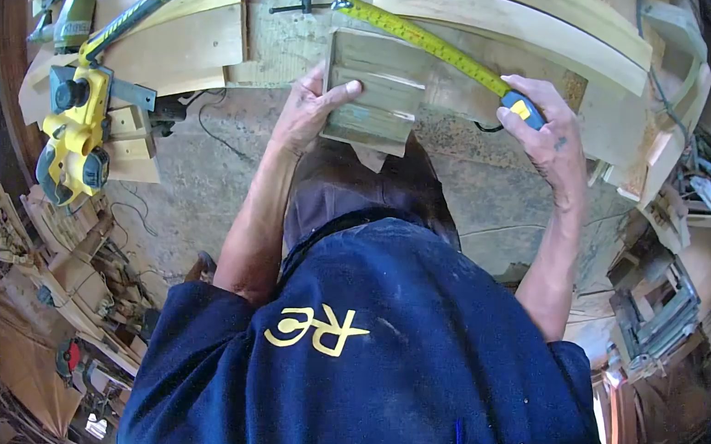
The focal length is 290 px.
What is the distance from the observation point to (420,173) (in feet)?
2.27

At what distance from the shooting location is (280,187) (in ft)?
1.19

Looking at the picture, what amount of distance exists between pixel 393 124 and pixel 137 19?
39.9 cm

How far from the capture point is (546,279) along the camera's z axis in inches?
11.26

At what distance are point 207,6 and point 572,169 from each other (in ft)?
1.55

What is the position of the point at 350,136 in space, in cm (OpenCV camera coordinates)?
(-0.6, -12.3, 39.5)

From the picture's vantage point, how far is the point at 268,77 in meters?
0.36

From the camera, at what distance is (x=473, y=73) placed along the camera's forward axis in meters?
0.28

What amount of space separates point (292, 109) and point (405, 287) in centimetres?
24.9

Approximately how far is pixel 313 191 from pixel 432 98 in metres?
0.28

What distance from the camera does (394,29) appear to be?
24.5 cm

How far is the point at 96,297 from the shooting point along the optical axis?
4.464 feet

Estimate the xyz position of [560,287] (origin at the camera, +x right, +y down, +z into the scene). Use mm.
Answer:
(252, 79, 273)

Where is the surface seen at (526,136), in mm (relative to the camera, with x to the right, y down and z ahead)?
(185, -90, 255)

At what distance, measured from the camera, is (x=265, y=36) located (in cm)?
32.3

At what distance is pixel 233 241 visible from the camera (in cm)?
34.1
